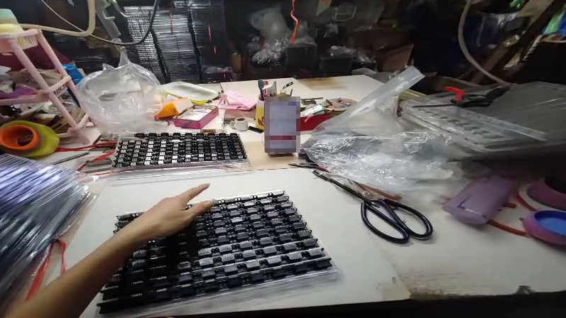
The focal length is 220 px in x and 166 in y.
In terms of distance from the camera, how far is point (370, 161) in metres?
0.532

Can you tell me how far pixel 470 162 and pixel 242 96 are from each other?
25.88 inches

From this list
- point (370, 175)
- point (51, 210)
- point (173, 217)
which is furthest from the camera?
point (370, 175)

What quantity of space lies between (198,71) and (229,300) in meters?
2.784

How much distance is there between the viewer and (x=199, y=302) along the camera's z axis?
24.7 centimetres

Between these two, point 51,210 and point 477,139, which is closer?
point 51,210

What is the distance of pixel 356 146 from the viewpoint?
22.63 inches

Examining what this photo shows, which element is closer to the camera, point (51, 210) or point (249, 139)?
point (51, 210)

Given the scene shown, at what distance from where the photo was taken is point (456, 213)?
46.3cm

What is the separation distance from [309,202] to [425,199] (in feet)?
0.750

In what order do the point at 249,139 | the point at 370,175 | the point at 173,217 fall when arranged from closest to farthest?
the point at 173,217, the point at 370,175, the point at 249,139

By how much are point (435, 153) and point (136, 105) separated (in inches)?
29.14

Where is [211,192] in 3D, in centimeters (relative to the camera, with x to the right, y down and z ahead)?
(-14.7, 9.1, 42.8)

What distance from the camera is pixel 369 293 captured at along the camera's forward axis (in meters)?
0.309

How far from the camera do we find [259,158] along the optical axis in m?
0.560

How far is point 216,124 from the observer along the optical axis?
2.339 feet

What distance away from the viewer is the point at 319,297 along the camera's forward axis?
0.290 metres

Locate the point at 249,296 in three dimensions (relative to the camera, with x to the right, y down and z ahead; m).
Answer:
(-0.043, 0.239, 0.270)

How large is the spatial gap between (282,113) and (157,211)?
0.391m

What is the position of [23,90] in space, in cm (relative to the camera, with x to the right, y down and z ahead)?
(-60.4, -22.1, 40.8)

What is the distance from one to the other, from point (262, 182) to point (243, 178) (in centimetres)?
4.4

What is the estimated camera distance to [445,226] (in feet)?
1.488

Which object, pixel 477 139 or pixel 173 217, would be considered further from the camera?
pixel 477 139
